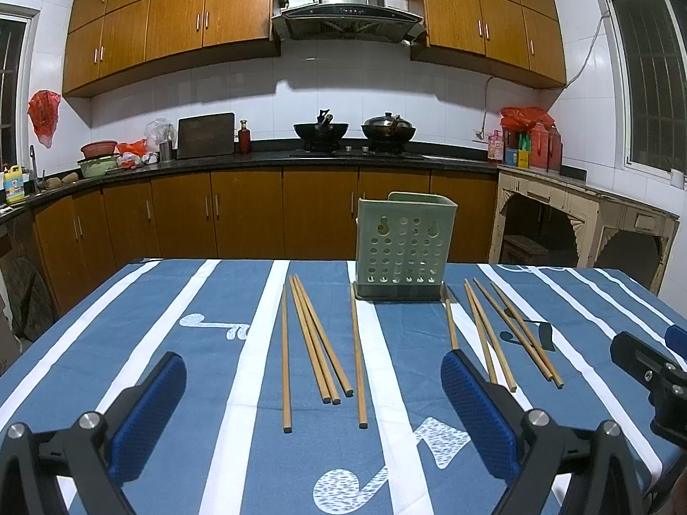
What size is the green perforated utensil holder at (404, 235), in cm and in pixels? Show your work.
Physical size ≈ 15.7 cm
Opposite edges: (402, 300), (408, 192)
Size in the image = √((408 − 402)² + (300 − 192)²) = 108 px
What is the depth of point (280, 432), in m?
0.23
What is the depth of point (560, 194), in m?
0.89
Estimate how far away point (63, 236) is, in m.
1.20
